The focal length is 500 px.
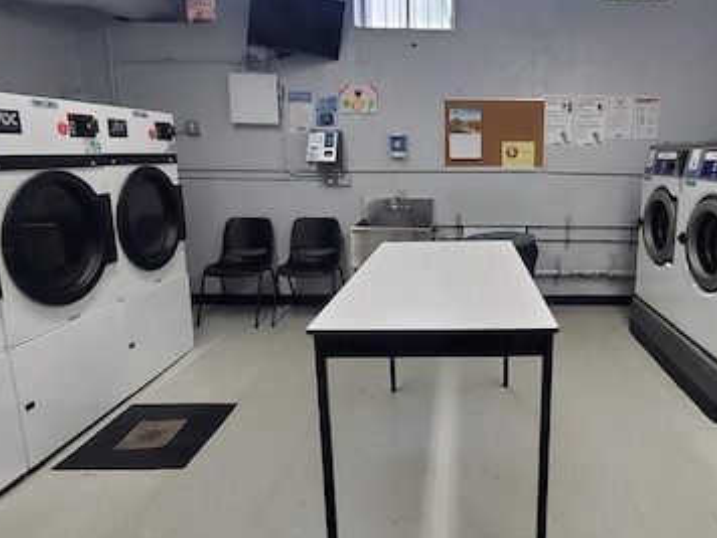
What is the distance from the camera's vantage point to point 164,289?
3.52m

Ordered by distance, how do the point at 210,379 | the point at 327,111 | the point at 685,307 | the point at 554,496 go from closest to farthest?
the point at 554,496 → the point at 685,307 → the point at 210,379 → the point at 327,111

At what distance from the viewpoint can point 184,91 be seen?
178 inches

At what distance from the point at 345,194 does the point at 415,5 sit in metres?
1.70

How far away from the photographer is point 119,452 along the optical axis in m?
2.66

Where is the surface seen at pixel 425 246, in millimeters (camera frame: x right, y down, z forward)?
(377, -120, 2585)

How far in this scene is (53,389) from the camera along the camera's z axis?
267 centimetres

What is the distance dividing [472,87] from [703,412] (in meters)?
2.99

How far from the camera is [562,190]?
4.13 metres

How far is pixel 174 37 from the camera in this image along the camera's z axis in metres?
4.44

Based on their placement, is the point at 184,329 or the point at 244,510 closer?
the point at 244,510

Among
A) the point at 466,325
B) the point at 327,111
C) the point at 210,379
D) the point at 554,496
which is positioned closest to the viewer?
the point at 466,325

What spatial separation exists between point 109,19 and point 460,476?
446cm

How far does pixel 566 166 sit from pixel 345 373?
2574 mm

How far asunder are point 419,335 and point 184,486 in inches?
58.3

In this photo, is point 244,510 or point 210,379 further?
point 210,379

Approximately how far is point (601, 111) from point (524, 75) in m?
0.73

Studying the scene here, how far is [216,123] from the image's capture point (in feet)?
14.9

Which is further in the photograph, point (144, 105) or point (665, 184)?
point (144, 105)

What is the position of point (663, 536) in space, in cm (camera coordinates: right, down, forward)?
(113, 99, 170)

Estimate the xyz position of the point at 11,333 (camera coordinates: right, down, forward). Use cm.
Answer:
(-140, 26, 242)

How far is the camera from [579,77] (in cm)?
393

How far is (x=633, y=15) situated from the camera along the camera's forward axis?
375 cm
